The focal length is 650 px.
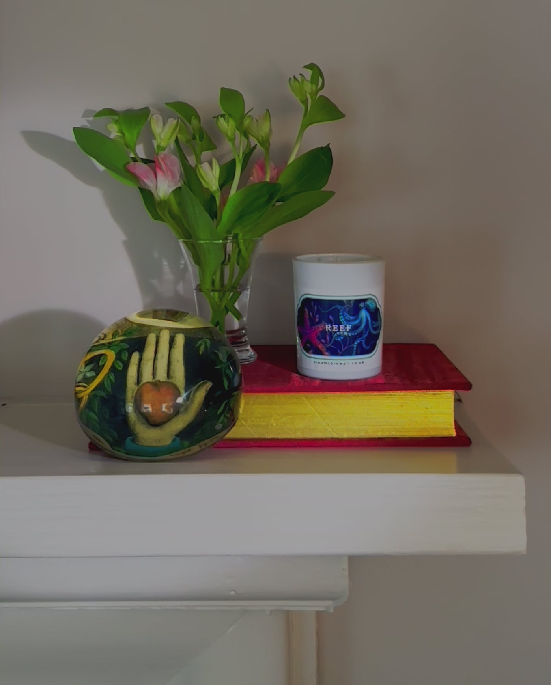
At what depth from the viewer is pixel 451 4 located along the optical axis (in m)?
0.55

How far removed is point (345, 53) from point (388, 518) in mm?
387

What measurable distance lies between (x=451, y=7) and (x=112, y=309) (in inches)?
15.5

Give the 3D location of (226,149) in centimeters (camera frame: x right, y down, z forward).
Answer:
(-4, -17, 57)

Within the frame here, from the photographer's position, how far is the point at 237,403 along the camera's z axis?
1.40 feet

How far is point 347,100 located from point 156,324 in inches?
10.7

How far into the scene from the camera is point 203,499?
0.40 meters

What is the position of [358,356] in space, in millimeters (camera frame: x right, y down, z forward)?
(58, 10, 458)

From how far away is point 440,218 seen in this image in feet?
1.87

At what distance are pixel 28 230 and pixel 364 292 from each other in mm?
322

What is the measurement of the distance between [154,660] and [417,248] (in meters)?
0.41

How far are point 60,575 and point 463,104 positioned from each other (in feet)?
1.65

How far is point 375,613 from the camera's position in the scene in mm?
622

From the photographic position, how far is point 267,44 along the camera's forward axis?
1.82 feet

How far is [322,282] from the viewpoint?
18.0 inches

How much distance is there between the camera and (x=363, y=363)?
0.46 m

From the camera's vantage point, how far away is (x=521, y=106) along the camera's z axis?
0.55 m

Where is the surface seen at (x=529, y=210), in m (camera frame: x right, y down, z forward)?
(0.22, -0.12, 0.56)

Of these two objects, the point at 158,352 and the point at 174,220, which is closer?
the point at 158,352

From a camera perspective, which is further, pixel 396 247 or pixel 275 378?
pixel 396 247

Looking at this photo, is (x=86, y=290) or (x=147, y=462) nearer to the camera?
(x=147, y=462)
